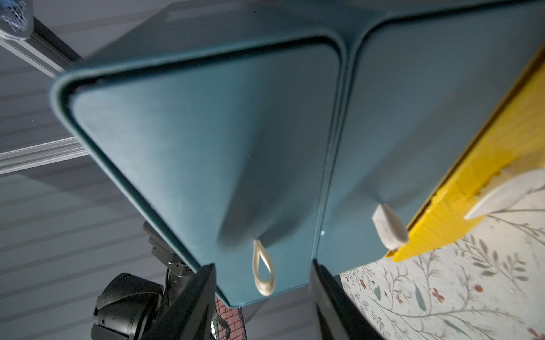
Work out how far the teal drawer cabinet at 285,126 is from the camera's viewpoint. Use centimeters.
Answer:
6.2
